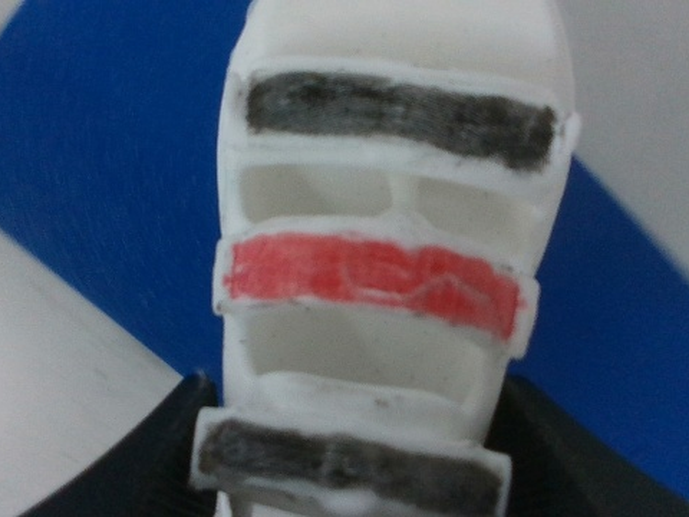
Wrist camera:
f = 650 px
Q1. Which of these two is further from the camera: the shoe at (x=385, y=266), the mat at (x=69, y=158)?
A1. The mat.

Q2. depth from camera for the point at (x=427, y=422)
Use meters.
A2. Roughly 0.082 m from the viewpoint.

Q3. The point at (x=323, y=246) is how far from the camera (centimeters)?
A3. It's roughly 8.1 cm from the lens.

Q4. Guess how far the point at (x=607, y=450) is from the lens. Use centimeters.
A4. The camera is 9.2 cm from the point at (x=607, y=450).

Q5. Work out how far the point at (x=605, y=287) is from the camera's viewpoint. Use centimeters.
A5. Approximately 15.5 cm.

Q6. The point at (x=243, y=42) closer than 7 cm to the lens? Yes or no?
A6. No.

